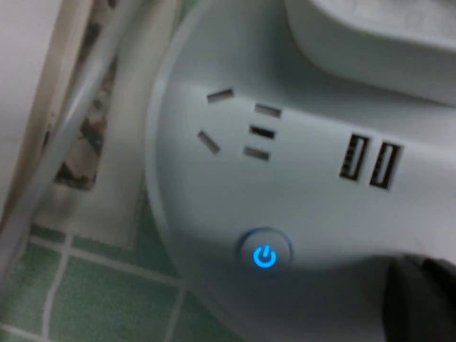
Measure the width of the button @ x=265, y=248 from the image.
1.5 cm.

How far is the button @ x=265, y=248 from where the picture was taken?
12.5 cm.

